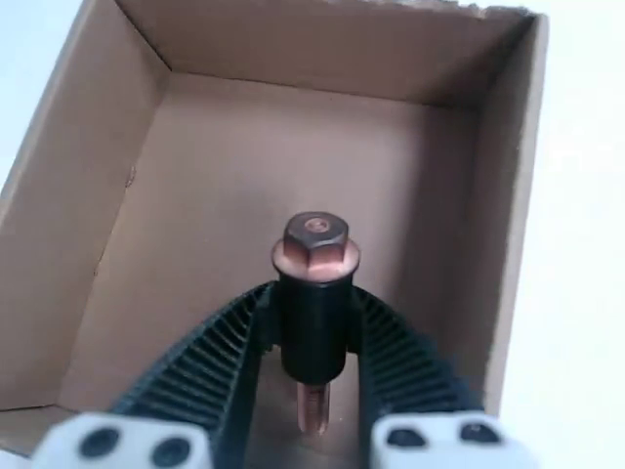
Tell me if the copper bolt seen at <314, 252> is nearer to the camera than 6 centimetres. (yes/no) no
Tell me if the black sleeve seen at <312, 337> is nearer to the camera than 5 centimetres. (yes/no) no
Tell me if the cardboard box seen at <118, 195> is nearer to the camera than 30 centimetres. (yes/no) yes
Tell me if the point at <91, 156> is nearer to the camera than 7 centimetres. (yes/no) no
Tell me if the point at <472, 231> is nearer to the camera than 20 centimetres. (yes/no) yes
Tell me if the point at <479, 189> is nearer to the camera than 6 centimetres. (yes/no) no
